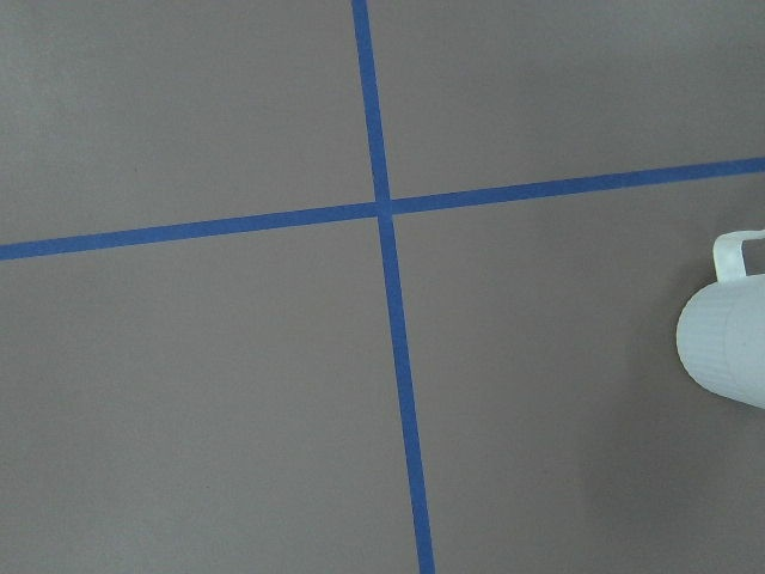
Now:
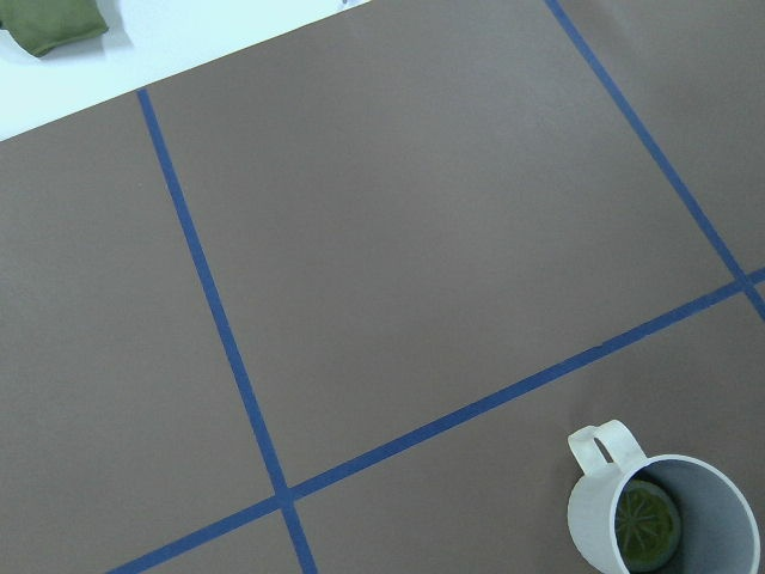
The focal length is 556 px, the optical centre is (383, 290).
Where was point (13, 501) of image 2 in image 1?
[87, 120]
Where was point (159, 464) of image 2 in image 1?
[256, 130]
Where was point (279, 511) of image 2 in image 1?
[375, 219]
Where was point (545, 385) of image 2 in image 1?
[706, 180]
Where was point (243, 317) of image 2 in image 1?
out of view
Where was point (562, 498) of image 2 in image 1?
[675, 301]
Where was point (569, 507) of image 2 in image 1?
[684, 310]
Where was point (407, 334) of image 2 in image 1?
[571, 73]
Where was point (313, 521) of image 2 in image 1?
[409, 241]
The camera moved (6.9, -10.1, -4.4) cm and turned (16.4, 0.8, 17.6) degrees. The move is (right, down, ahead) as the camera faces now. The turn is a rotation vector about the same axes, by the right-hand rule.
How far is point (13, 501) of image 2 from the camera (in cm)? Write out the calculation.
In image 1: (87, 120)
Lens distortion: small
Corrected for the turn = (87, 120) rotated by (-16.4, -0.8, -17.6) degrees = (71, 377)
Disparity in y = 377 − 501 = -124 px
Pixels from centre = 377 − 290 = 87 px
Depth = (focal length × move down − pixels from centre × move ahead) ÷ disparity = (556 × (-10.1) − 87 × (-4.4)) ÷ (-124) = (-5615.6 − (-382.8)) ÷ (-124) = -5232.8 ÷ (-124) = 42.2 cm
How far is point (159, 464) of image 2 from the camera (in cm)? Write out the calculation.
In image 1: (256, 130)
Lens distortion: small
Corrected for the turn = (256, 130) rotated by (-16.4, -0.8, -17.6) degrees = (234, 336)
Disparity in y = 336 − 464 = -128 px
Pixels from centre = 336 − 290 = 46 px
Depth = (focal length × move down − pixels from centre × move ahead) ÷ disparity = (556 × (-10.1) − 46 × (-4.4)) ÷ (-128) = (-5615.6 − (-202.4)) ÷ (-128) = -5413.2 ÷ (-128) = 42.3 cm
